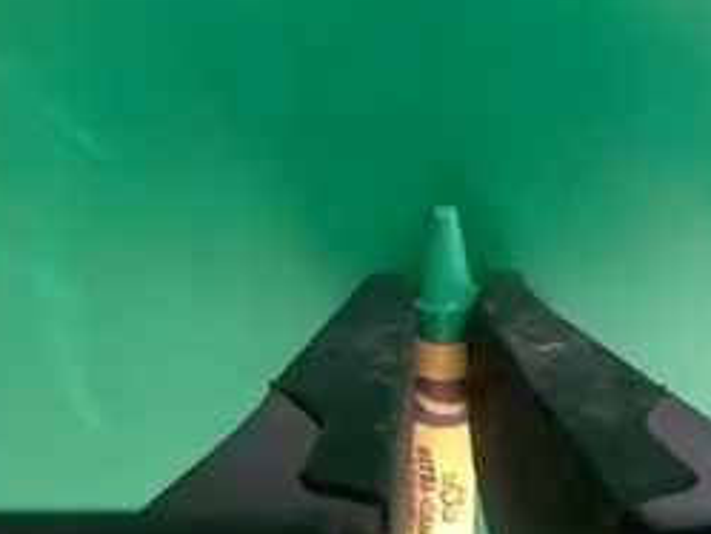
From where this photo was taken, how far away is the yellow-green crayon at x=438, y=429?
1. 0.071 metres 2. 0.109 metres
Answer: 2.
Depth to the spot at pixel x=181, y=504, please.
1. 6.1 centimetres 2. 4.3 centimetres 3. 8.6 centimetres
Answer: 1.
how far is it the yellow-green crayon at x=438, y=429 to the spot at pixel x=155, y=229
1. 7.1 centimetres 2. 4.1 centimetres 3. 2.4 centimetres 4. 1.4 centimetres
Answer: 2.
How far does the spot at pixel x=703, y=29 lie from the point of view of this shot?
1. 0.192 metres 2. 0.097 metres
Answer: 2.
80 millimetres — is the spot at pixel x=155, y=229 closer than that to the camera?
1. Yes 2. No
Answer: 2.
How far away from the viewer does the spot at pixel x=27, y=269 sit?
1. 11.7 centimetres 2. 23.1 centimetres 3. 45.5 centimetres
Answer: 1.
